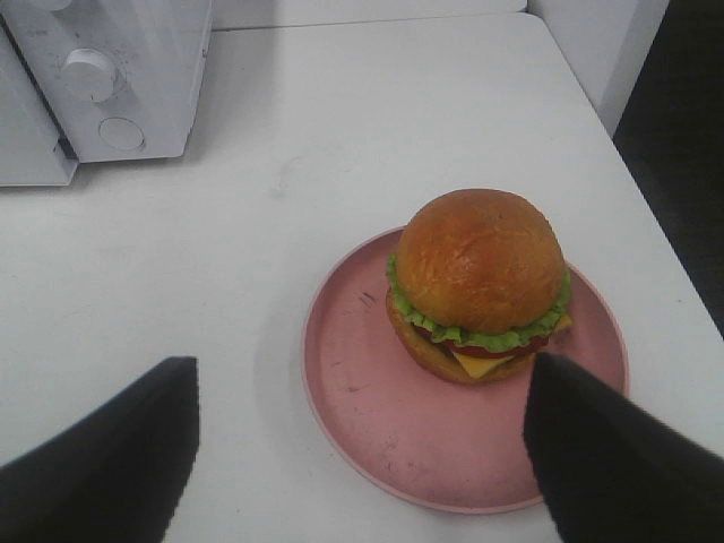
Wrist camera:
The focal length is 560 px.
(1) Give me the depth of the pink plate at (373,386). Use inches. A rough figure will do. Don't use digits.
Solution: Fourteen inches
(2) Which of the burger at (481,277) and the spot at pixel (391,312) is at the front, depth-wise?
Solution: The burger at (481,277)
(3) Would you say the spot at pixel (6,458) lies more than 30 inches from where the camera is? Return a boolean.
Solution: False
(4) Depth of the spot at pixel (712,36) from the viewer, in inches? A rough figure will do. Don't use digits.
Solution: Sixty-five inches
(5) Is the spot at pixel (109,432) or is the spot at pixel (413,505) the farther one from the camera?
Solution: The spot at pixel (413,505)
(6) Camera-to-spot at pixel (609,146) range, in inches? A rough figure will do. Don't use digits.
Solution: Twenty-one inches
